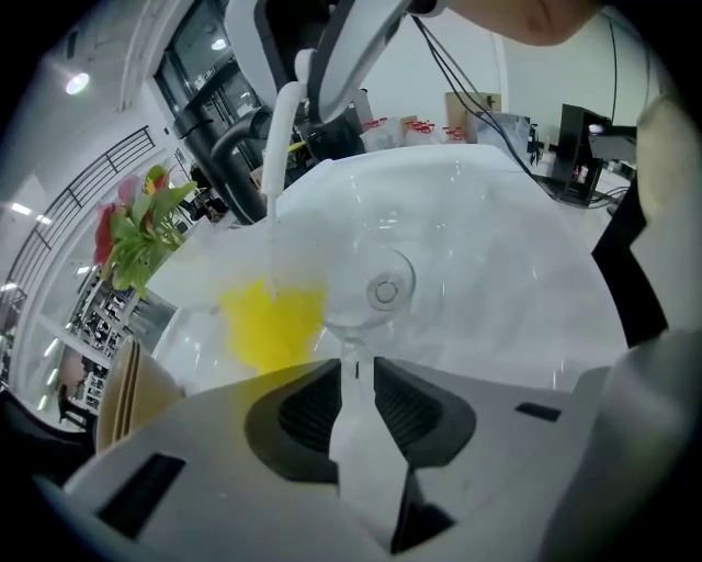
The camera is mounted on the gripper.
Would you say the spot at <217, 351> is behind the spot at <383, 401>, depth-wise, from the camera's view? Yes
How far does the camera sit from the spot at <250, 160>? No need to be exact. About 240 cm
The spot at <251, 158> or the spot at <224, 193>, farther from camera? The spot at <251, 158>
What distance is the spot at <368, 279> from the camera at? No need to be exact. About 24 cm
Estimate how far the spot at <368, 279> lies from the spot at <383, 401> in the physical scene. No need to be exact. About 17 cm
Could you estimate how far the spot at <299, 224> is from the camera? No need to be exact. About 21 cm
Roughly how far is the spot at <251, 158> from the spot at <224, 193> in the actual scene? No need to be exact. About 352 cm
